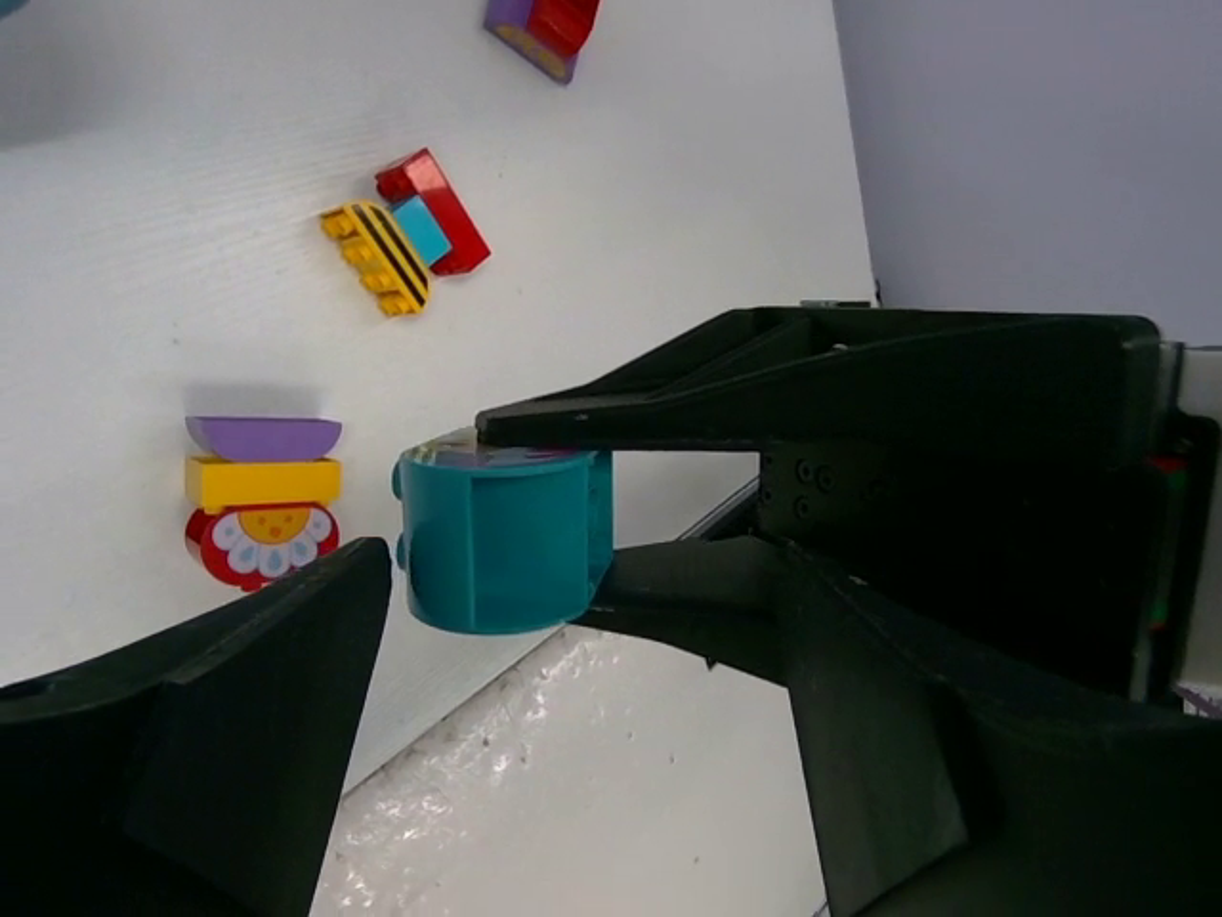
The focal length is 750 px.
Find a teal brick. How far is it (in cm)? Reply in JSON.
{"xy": [501, 532], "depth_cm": 13.7}
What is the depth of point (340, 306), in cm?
38.8
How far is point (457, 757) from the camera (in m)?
0.468
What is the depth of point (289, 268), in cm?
36.8
